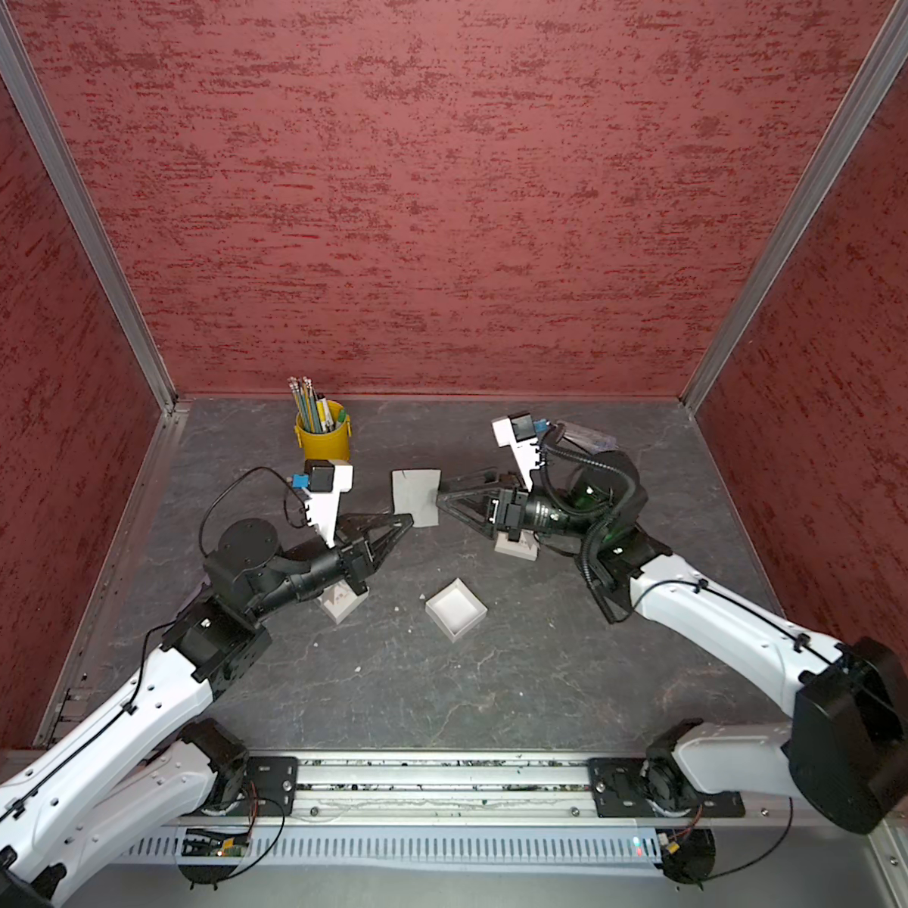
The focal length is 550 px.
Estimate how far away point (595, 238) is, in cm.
96.2
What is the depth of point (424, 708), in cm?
82.7
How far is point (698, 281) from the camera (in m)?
1.04
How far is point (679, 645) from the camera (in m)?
0.89
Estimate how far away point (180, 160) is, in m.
0.87
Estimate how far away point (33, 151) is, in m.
0.83
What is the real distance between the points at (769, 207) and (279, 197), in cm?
82.9
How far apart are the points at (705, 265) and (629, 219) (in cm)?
19.7
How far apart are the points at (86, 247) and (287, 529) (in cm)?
70.3
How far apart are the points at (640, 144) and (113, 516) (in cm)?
112.7
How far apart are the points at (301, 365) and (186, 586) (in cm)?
51.0
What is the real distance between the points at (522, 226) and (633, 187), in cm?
18.4
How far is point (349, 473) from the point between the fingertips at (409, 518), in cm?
10.6
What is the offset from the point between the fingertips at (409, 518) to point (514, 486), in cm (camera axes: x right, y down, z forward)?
12.2, -3.9, -2.0
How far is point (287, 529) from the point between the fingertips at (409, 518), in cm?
14.5
